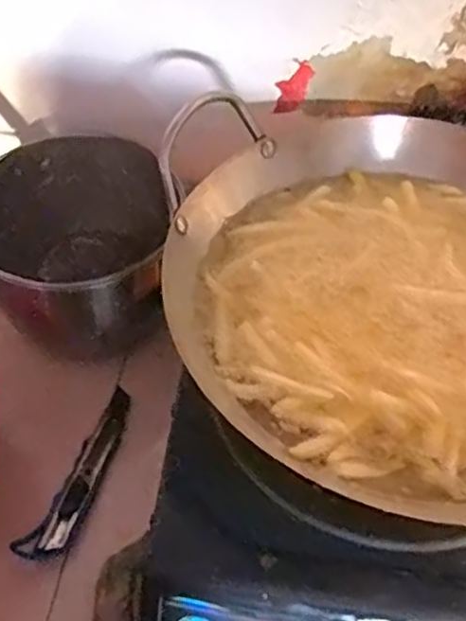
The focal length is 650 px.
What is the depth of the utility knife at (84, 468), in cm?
54.7
